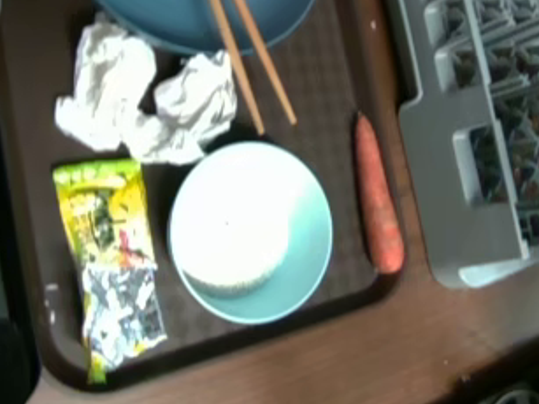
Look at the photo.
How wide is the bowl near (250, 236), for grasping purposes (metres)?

0.117

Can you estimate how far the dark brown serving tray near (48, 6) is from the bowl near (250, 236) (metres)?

0.213

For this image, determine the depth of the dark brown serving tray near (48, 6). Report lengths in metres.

0.387

